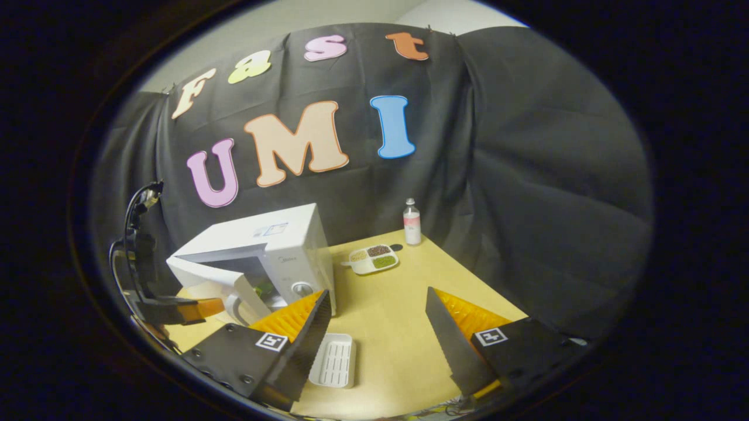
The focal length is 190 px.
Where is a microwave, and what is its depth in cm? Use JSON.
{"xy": [271, 243], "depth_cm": 30.2}
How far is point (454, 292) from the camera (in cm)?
39.6
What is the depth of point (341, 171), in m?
0.664
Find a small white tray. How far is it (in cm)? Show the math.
Position in the image: (363, 266)
Endpoints: (344, 266), (395, 253)
Apparent size = sqrt((395 - 344)**2 + (266 - 253)**2) = 53 px
Physical size ~ 17.4 cm
Distance = focal length * physical size / apparent size = 190 * 17.4 / 53 = 62.4 cm
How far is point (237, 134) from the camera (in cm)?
51.6
